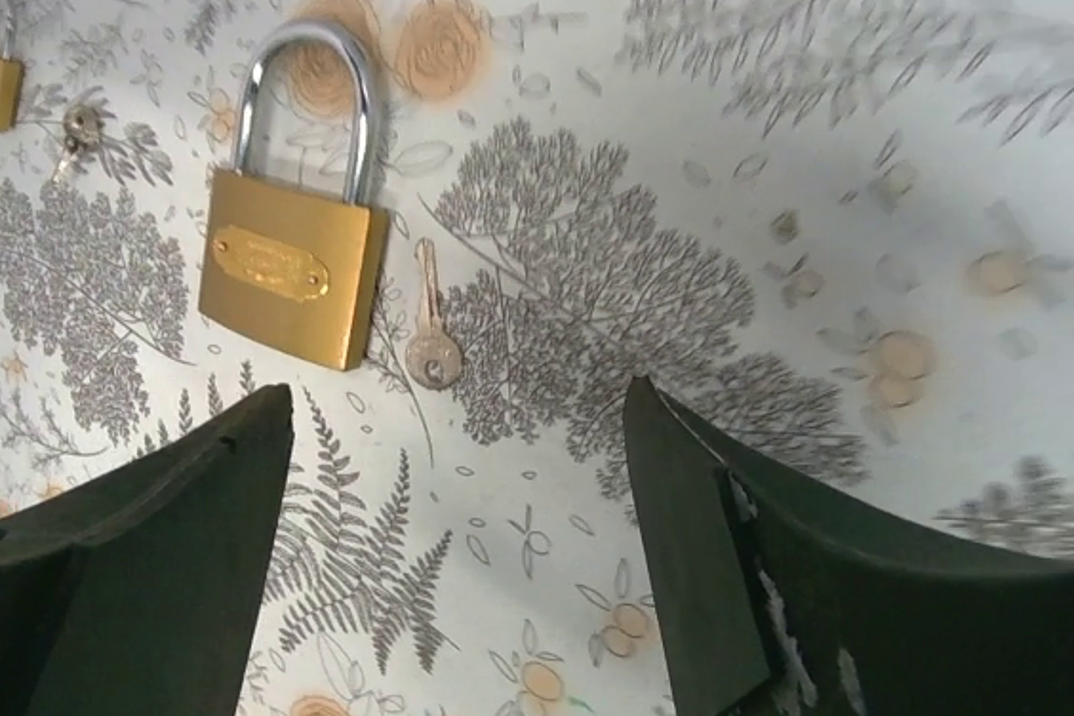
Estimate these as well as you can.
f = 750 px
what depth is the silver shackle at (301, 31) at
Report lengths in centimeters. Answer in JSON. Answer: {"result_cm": 22.8}
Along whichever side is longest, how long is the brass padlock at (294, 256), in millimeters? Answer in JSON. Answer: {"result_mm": 99}
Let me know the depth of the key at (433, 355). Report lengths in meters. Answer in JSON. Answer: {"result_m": 0.222}
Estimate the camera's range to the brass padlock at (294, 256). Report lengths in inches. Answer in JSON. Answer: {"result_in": 8.9}
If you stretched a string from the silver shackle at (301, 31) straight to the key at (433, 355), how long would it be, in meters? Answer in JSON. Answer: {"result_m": 0.107}
